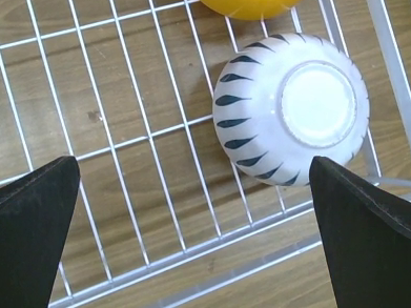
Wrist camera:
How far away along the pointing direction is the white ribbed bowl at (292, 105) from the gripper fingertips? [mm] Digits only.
88
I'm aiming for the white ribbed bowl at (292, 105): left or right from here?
right
